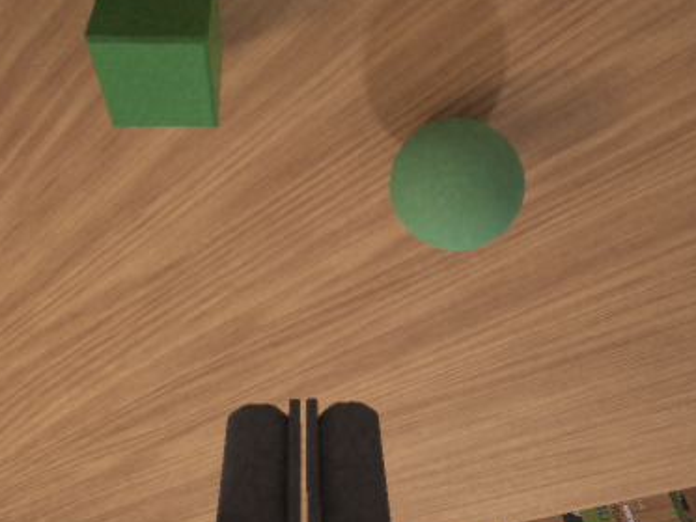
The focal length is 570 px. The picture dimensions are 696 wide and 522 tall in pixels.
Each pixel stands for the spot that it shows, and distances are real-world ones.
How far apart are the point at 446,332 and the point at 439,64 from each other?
0.18 metres

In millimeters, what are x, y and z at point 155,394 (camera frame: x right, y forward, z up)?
(-115, 346, -78)

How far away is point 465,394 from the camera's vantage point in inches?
15.76

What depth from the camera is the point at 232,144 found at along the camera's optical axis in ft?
0.57

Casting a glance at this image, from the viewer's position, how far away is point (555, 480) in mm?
680

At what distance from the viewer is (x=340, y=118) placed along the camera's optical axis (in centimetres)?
16.9

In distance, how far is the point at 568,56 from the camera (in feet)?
0.52

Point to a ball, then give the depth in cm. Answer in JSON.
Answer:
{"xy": [458, 183], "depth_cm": 15.1}

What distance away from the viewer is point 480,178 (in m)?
0.15

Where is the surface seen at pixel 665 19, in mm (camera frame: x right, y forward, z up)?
(86, 150, 66)

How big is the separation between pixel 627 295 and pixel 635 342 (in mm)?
69

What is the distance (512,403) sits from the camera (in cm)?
42.8

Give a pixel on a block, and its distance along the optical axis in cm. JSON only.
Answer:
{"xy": [157, 43], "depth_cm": 10.6}

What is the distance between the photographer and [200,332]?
28.3cm
